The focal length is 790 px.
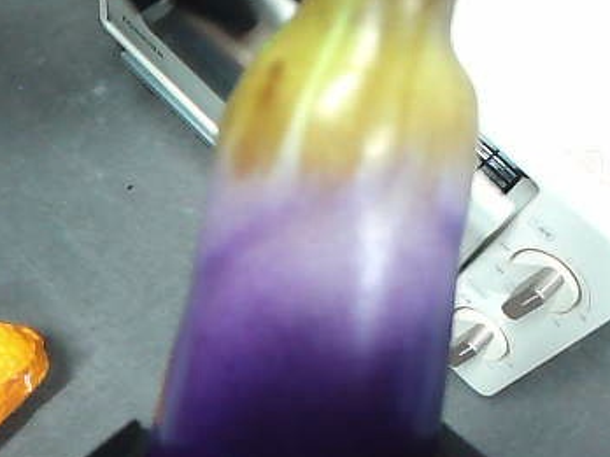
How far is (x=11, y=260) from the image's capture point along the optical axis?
0.484 meters

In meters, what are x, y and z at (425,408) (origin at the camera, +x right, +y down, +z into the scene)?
(0.015, 0.023, 0.099)

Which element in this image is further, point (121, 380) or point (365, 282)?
point (121, 380)

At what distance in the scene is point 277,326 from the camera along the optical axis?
0.310 feet

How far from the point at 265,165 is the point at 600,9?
35.0cm

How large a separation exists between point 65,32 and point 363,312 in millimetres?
535

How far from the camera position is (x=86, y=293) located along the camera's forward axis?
1.593 feet

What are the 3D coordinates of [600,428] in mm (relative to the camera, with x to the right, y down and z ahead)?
(193, 131, 524)

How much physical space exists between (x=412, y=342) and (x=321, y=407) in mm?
14

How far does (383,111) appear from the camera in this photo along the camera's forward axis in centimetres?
10.0

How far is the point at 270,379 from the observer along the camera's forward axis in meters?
0.093

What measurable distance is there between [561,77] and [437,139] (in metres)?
0.296

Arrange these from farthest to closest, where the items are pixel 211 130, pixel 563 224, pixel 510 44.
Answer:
pixel 211 130
pixel 510 44
pixel 563 224

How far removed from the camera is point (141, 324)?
484 mm

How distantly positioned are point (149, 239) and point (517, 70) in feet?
0.843

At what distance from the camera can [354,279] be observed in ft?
0.310

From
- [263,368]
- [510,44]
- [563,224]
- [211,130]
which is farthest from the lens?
[211,130]

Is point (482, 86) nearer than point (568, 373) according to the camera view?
Yes

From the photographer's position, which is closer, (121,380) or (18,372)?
(18,372)

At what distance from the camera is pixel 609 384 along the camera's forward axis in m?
0.540

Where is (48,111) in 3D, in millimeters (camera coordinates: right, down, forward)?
(-176, -81, 540)

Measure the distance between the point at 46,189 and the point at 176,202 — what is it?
84 mm

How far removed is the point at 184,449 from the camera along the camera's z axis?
0.319 feet
